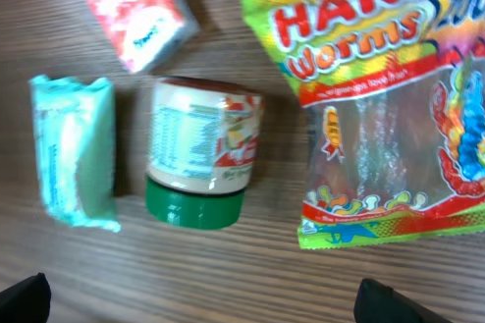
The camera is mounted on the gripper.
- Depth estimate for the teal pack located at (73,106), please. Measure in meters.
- roughly 0.233 m
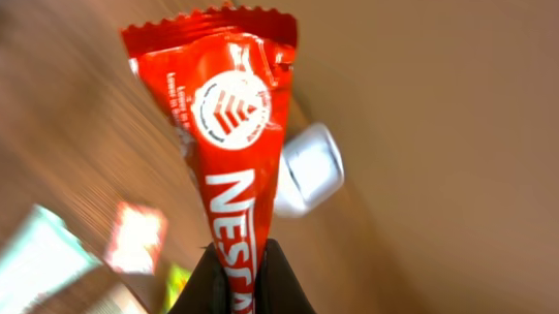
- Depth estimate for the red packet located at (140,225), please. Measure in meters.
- roughly 0.447 m
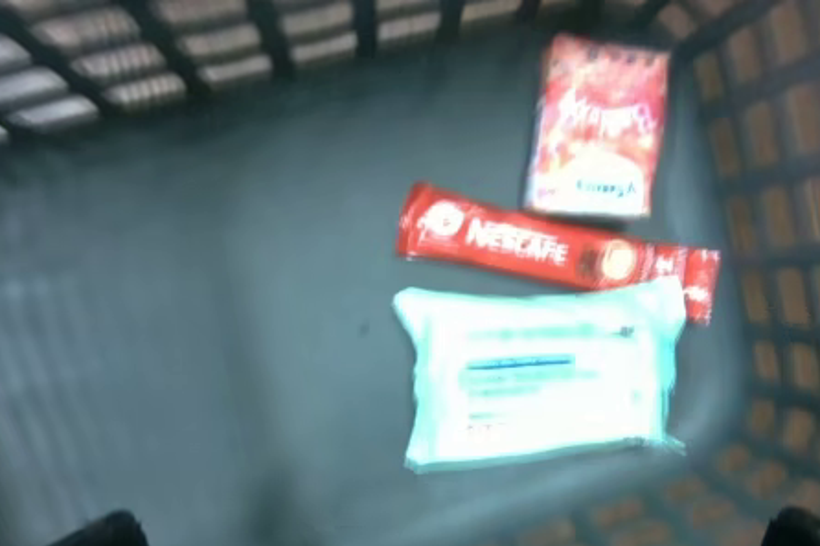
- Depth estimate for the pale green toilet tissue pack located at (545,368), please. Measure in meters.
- roughly 0.283 m
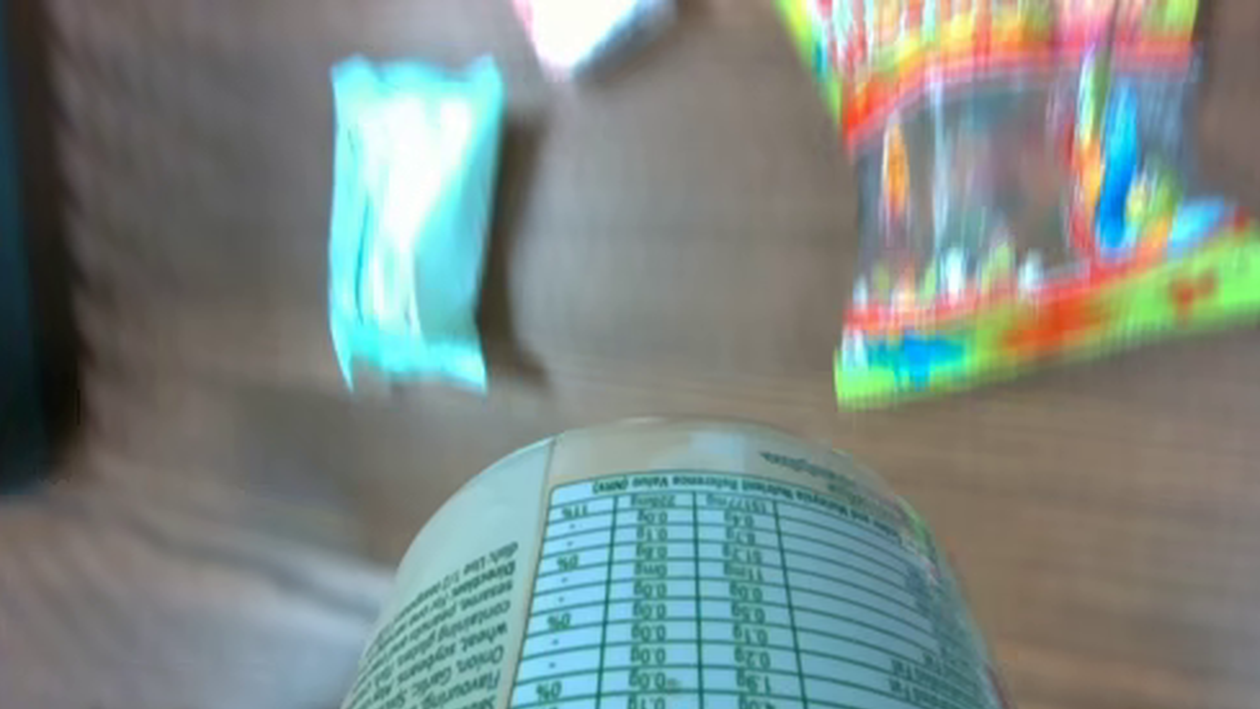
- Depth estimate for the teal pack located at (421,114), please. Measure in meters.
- roughly 0.321 m
